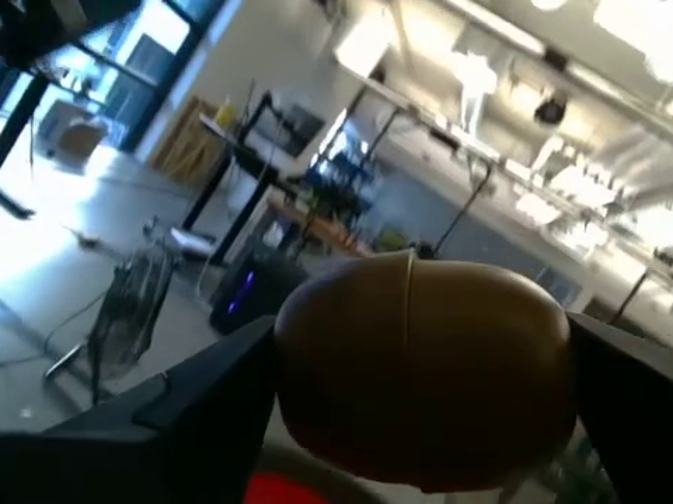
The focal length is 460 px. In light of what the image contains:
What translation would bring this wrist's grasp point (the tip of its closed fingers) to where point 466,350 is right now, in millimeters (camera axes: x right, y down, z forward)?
(2, 0, -24)

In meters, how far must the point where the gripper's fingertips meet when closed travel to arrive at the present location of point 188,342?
2.58

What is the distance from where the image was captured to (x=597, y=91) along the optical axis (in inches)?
100.96

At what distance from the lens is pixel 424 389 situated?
84mm

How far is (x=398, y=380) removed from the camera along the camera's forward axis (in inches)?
3.33

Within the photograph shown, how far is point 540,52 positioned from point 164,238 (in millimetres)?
2823

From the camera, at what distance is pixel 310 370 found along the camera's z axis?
0.293 feet

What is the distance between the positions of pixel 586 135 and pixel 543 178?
64.0 centimetres

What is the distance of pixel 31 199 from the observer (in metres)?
2.93

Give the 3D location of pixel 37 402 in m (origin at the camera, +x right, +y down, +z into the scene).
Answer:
(-0.985, 0.500, 1.606)

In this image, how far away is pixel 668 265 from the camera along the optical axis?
3.85 meters

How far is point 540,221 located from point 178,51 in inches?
163.14

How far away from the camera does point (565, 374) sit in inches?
3.32

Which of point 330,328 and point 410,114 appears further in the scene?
point 410,114

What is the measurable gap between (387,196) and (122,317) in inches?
121.76

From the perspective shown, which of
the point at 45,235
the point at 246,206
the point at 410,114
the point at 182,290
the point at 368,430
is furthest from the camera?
the point at 410,114

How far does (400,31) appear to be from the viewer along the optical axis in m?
4.46

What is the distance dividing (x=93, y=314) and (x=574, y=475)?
2870 mm

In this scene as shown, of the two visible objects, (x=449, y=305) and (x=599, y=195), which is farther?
(x=599, y=195)

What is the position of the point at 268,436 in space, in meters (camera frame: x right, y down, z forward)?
(-0.031, 0.086, 0.217)

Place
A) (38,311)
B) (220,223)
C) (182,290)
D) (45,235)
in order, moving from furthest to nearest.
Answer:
(220,223) > (182,290) > (45,235) > (38,311)

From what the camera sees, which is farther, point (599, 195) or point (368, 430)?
point (599, 195)

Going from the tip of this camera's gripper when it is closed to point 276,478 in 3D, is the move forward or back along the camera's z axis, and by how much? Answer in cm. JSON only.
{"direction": "forward", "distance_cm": 10.8}

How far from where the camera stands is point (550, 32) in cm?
263.4

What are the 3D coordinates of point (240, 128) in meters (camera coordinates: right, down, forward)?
(-0.673, -0.887, 3.324)

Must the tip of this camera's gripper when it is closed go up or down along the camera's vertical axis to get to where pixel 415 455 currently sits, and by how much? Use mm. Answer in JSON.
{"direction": "down", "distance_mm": 20}

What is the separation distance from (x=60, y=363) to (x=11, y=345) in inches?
6.94
